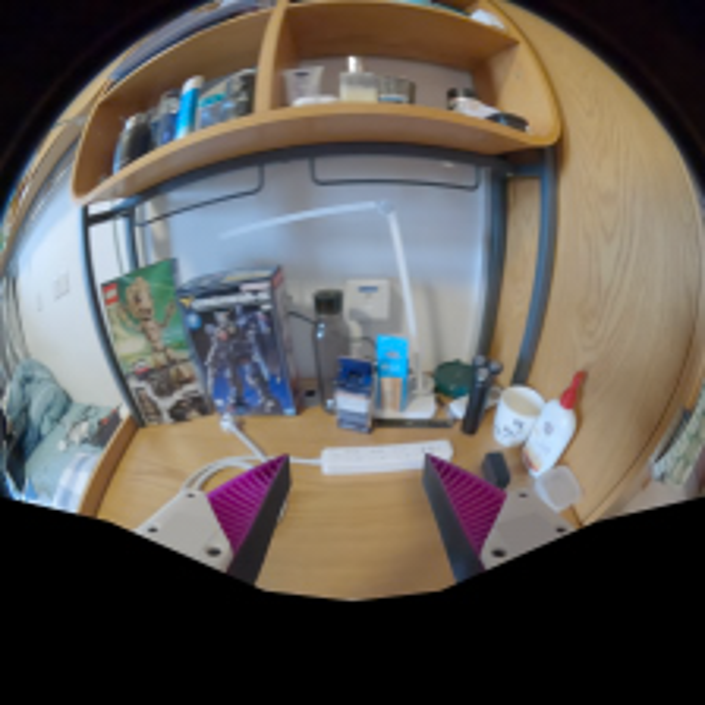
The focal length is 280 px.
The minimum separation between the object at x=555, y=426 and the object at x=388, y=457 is 13.3 centimetres.
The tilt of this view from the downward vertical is 60°.
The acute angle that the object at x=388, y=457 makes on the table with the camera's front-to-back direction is 89°.
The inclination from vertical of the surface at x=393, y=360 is 1°.
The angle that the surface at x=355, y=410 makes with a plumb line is 2°.
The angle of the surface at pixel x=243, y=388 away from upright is 3°.
